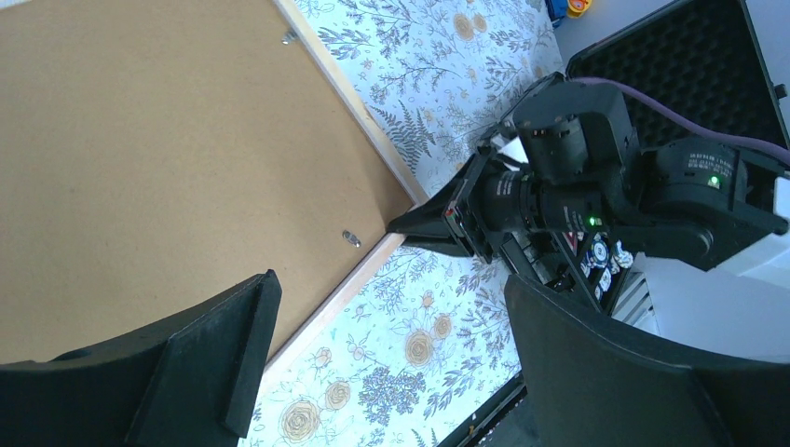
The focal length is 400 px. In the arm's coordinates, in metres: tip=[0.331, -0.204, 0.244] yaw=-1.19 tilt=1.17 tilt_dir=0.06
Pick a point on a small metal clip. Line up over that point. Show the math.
Small metal clip: at (349, 237)
Going straight down, the gripper lands at: (228, 292)
Error right in the picture: about 0.113 m
Error up in the picture: about 0.058 m
Picture right, in the arm's axes = (cos(yaw), sin(yaw)) = (cos(-1.19), sin(-1.19)) = (0.372, -0.928)
Picture up, in the arm's axes = (-sin(yaw), cos(yaw)) = (0.928, 0.372)
Move = error right * picture right + error up * picture up = 0.113 * (0.372, -0.928) + 0.058 * (0.928, 0.372) = (0.096, -0.083) m
Goal = tip + move = (0.331, -0.204) + (0.096, -0.083) = (0.427, -0.287) m
Distance to move = sqrt(0.096^2 + (-0.083)^2) = 0.127 m
Already lined up (within 0.02 m)? 0.127 >= 0.02, so no
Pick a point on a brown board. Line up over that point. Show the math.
Brown board: at (193, 168)
Going straight down, the gripper lands at: (228, 292)
Error right in the picture: about -0.037 m
Error up in the picture: about 0.100 m
Picture right, in the arm's axes = (cos(yaw), sin(yaw)) = (cos(-1.19), sin(-1.19)) = (0.372, -0.928)
Picture up, in the arm's axes = (-sin(yaw), cos(yaw)) = (0.928, 0.372)
Move = error right * picture right + error up * picture up = -0.037 * (0.372, -0.928) + 0.100 * (0.928, 0.372) = (0.079, 0.072) m
Goal = tip + move = (0.331, -0.204) + (0.079, 0.072) = (0.410, -0.132) m
Distance to move = sqrt(0.079^2 + 0.072^2) = 0.107 m
Already lined up (within 0.02 m)? 0.107 >= 0.02, so no
